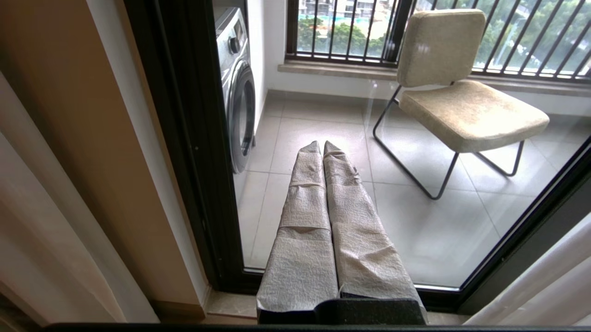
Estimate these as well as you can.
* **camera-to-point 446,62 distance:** 1.67 m
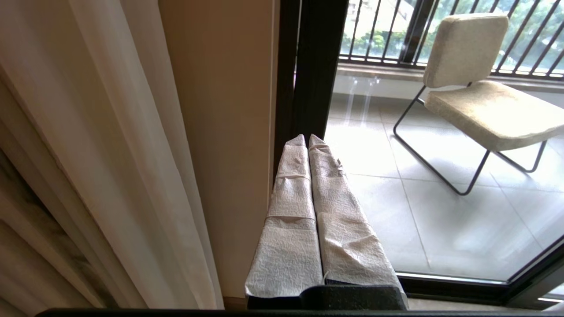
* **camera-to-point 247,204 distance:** 0.65 m
